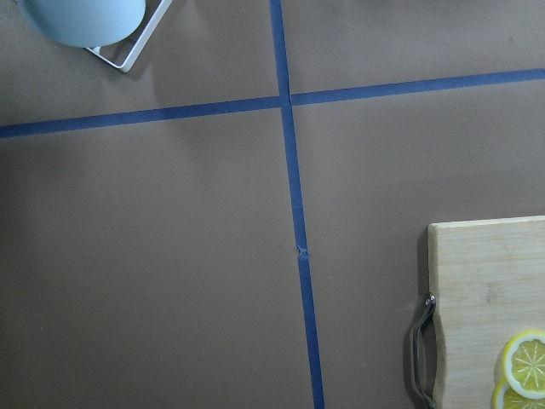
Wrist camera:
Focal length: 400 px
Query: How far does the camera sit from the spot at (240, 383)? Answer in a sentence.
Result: I'd estimate 36.2 centimetres.
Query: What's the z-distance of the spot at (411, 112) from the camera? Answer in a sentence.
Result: The spot at (411, 112) sits about 35.1 centimetres away.
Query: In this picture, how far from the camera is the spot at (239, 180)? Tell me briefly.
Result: Roughly 34.9 centimetres from the viewpoint.
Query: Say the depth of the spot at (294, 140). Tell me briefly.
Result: Maybe 34.8 centimetres.
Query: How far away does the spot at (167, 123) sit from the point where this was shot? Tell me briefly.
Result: Depth: 34.3 centimetres.
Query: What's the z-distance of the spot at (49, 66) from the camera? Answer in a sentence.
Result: Its depth is about 33.5 centimetres.
